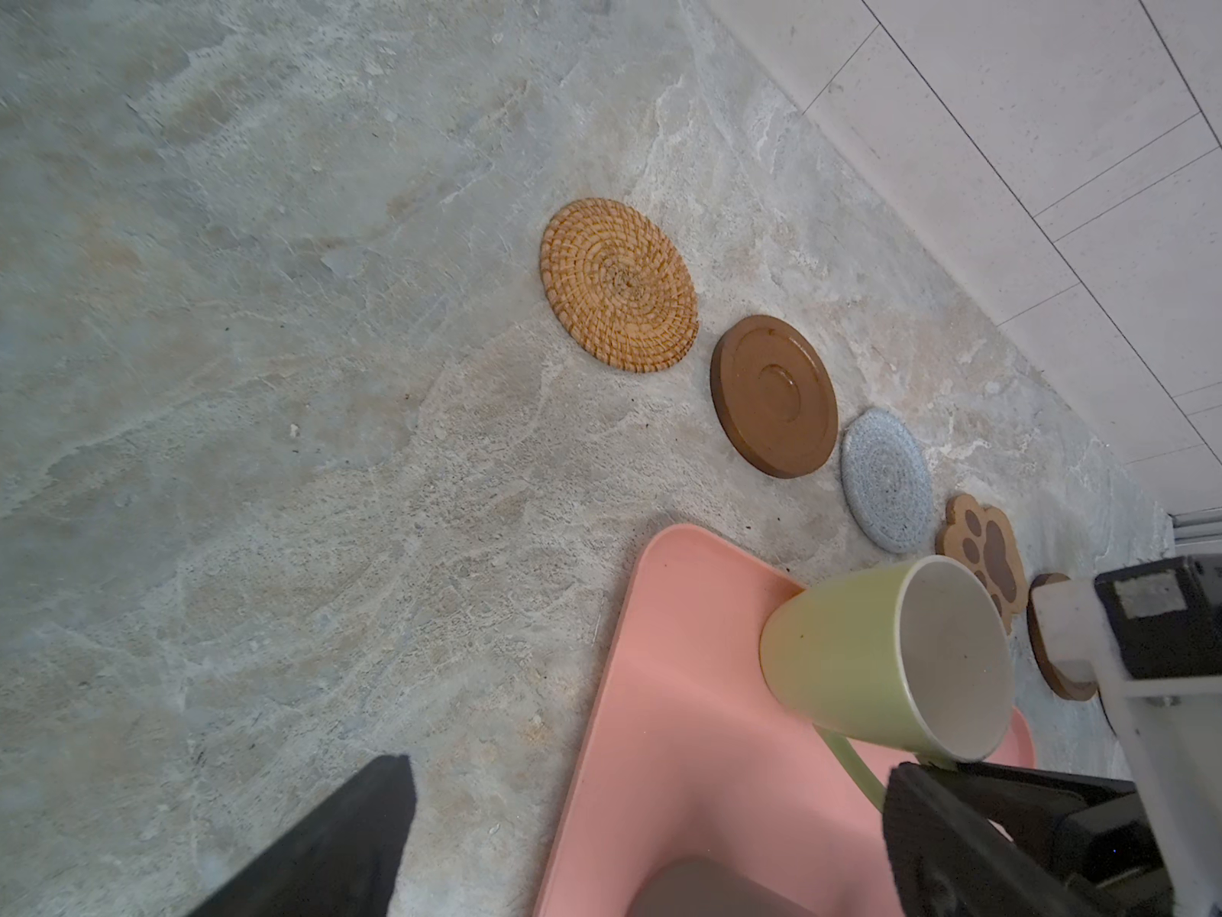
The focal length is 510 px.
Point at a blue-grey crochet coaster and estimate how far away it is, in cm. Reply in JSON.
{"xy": [885, 469], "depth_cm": 40.3}
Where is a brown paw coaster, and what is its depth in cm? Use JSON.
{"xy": [977, 536], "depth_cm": 45.0}
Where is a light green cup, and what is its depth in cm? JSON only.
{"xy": [885, 651], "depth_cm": 23.9}
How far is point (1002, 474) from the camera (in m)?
0.510
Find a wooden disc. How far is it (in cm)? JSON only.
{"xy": [774, 396], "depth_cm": 35.5}
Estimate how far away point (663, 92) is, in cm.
38.1
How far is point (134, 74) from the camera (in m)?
0.213
